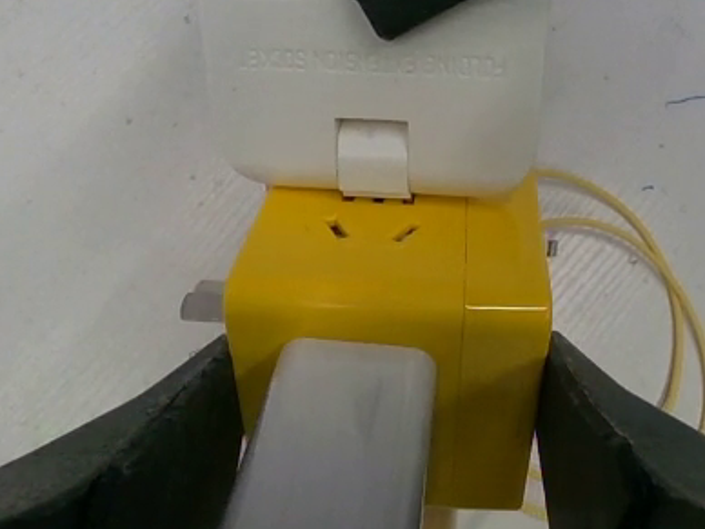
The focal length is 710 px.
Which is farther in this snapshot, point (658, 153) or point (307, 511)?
point (658, 153)

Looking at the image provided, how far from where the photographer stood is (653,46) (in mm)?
284

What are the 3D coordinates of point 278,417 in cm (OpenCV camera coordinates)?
(-1.1, 2.3, 11.2)

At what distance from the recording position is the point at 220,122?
5.31 inches

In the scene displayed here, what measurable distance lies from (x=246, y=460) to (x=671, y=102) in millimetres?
250

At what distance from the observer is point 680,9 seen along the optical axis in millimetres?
286

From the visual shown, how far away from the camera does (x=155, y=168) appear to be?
265mm

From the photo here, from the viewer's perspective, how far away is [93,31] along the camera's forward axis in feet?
0.878

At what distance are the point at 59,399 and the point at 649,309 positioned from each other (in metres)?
0.221

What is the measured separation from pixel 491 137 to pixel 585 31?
0.188m

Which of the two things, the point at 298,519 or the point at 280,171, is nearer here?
the point at 298,519

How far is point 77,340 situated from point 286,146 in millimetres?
156

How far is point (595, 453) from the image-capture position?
99 millimetres

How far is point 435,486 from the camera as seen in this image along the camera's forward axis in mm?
147

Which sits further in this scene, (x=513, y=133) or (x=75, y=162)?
(x=75, y=162)

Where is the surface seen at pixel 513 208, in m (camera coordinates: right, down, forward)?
(0.032, -0.011, 0.139)

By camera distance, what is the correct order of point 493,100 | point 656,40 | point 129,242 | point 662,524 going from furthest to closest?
point 656,40 → point 129,242 → point 493,100 → point 662,524

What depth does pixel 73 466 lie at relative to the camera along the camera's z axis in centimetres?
8.8

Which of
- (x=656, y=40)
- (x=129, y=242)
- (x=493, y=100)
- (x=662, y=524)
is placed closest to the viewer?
(x=662, y=524)

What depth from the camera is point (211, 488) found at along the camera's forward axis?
12.4 centimetres

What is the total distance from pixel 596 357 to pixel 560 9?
0.143 meters

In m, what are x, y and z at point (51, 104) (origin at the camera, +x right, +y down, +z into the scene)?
(-0.107, -0.058, 0.264)

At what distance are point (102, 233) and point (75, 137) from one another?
0.036 metres
